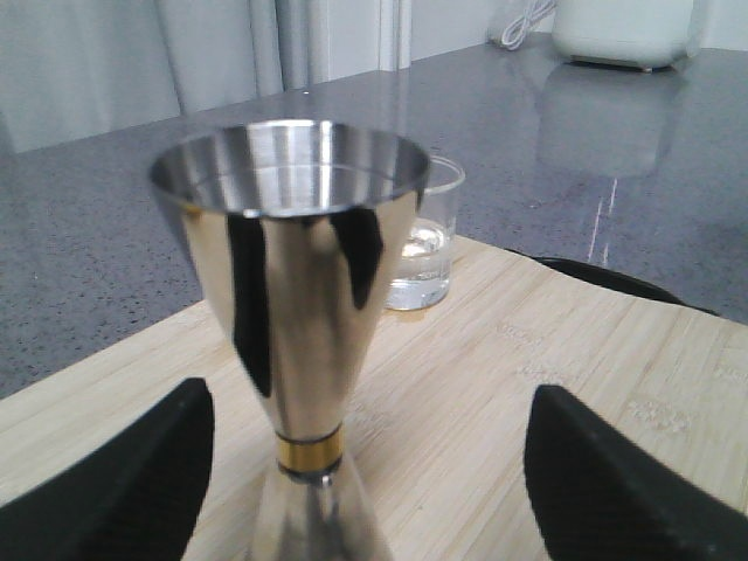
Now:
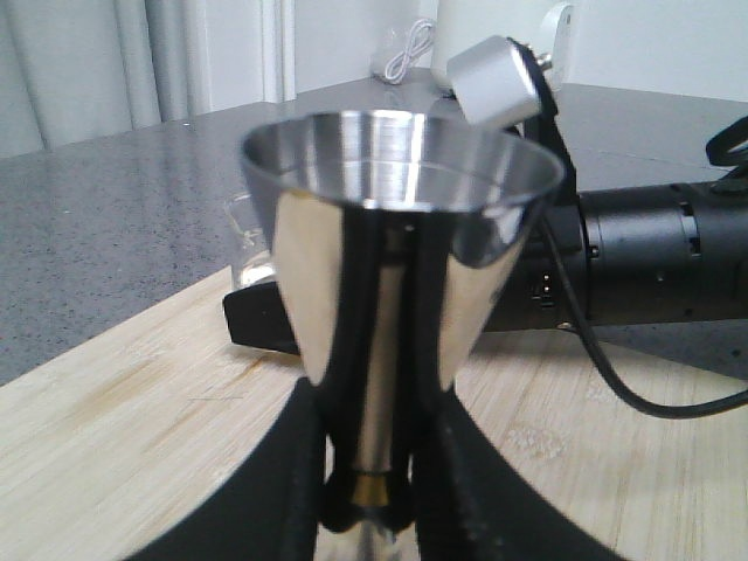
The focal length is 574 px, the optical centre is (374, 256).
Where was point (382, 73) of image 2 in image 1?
[499, 38]
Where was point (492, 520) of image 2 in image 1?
on the gripper
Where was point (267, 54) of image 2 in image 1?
[384, 22]
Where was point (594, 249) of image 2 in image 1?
moved
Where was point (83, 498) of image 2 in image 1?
[231, 421]
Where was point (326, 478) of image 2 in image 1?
on the gripper
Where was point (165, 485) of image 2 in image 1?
hidden
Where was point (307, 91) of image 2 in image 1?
[422, 59]
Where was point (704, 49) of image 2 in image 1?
out of view
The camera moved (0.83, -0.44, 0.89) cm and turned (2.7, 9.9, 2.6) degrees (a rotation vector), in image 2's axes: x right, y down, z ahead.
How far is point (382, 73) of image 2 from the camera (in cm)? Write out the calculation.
Same point in image 1: (499, 38)
Lens distortion: small
Without the rotation = (499, 38) rotated by (-2.7, -9.9, -2.6) degrees = (388, 70)
Disparity in x = 388 - 382 = 6 px, too small to triangulate
Depth: about 107.2 cm
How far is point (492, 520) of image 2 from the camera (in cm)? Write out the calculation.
Same point in image 1: it moves with the camera, so can't triangulate
Depth: about 6.4 cm
